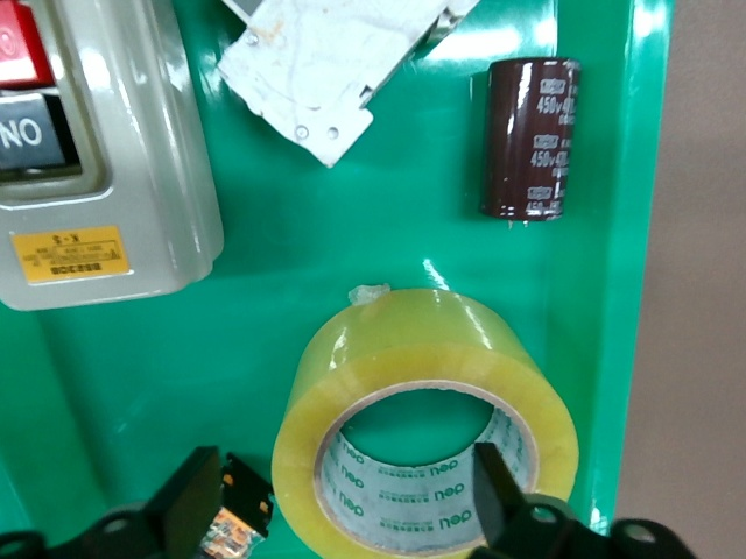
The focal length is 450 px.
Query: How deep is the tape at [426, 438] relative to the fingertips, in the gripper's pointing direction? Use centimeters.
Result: 4.9 cm from the fingertips.
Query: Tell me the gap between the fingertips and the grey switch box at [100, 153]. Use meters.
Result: My estimate: 0.124 m.
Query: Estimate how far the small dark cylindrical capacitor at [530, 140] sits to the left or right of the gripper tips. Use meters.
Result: About 0.060 m to the right, I think.
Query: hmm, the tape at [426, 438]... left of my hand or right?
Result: Right!
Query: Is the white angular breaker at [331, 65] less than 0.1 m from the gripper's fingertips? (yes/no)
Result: no
